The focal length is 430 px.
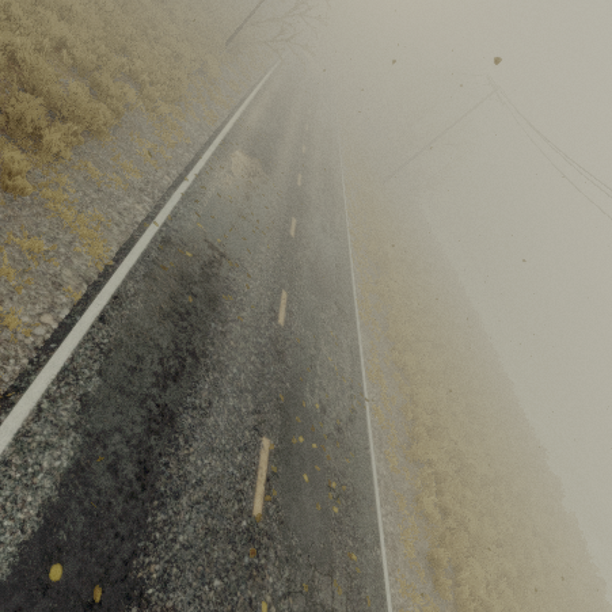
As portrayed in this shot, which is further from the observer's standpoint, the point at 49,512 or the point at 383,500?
the point at 383,500

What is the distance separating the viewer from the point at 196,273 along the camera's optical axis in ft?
30.8

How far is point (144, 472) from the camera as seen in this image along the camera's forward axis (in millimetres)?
5757

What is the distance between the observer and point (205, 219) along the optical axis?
1109 cm

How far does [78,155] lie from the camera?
9.03 metres

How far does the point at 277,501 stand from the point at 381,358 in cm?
916

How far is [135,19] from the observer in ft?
49.7

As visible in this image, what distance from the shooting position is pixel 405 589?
8814 mm

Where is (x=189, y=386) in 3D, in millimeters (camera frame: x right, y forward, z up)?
(-1938, 7274, -1351)

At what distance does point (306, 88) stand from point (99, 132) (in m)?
31.1

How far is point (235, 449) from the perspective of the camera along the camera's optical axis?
7.19m

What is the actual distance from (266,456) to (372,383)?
21.9 feet

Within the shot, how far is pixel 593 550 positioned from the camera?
85.9 ft

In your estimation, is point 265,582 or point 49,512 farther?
point 265,582

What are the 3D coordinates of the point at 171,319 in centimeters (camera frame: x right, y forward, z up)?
(-242, 795, -26)

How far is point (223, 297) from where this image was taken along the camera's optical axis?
31.2 feet

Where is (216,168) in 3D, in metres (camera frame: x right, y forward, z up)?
(-2.70, 13.48, 4.15)

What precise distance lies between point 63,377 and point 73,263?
2.31 m

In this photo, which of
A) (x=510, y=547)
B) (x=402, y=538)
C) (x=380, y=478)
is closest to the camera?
(x=402, y=538)

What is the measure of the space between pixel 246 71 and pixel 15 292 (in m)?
22.8

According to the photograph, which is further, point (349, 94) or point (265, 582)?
point (349, 94)

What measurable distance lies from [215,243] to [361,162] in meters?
29.7

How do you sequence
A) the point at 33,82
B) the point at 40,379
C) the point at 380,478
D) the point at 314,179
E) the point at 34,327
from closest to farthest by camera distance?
1. the point at 40,379
2. the point at 34,327
3. the point at 33,82
4. the point at 380,478
5. the point at 314,179
